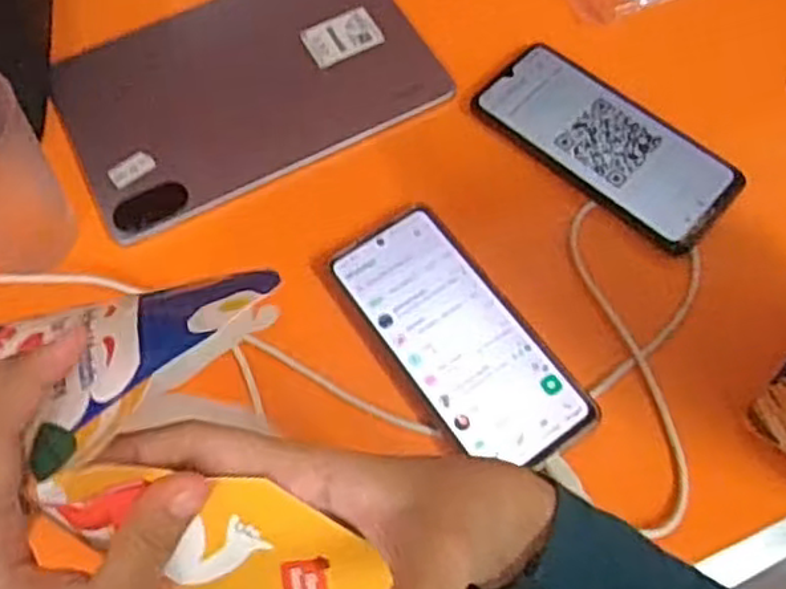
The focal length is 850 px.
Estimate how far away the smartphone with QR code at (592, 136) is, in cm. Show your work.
Opposite edges: (500, 69), (715, 219)
True size ≈ 17.4 cm
Size in pixels = √((715 − 500)² + (219 − 69)²) = 262 px
Distance from the camera = focal length × true size ÷ size in pixels = 850 × 17.4 ÷ 262 = 56.5 cm
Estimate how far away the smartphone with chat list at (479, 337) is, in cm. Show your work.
Opposite edges: (366, 236), (552, 455)
True size ≈ 17.0 cm
Size in pixels = √((552 − 366)² + (455 − 236)²) = 287 px
Distance from the camera = focal length × true size ÷ size in pixels = 850 × 17.0 ÷ 287 = 50.3 cm
